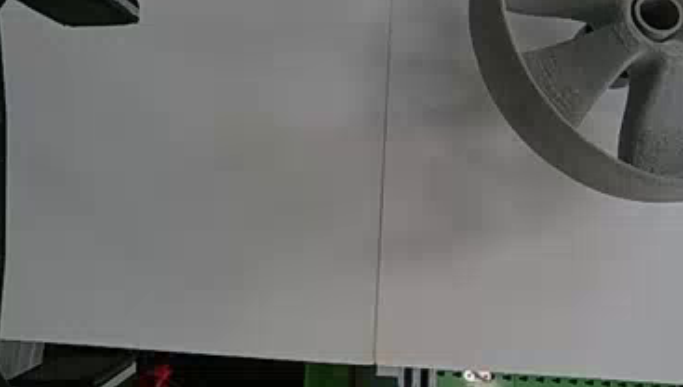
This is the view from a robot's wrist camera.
Which sits further from the lens, the surface at (281, 8) or the surface at (388, 360)? Use a full sentence.
Of the surface at (388, 360) and the surface at (281, 8), the one sitting further away is the surface at (281, 8).

From the surface at (174, 253), how far is the surface at (226, 335)? Use a full sentence.
The surface at (174, 253) and the surface at (226, 335) are 8.9 cm apart.

How far do you reckon the surface at (624, 272) is from the surface at (404, 133)? Use a full sentence.
Between the surface at (624, 272) and the surface at (404, 133), the distance is 24.9 cm.

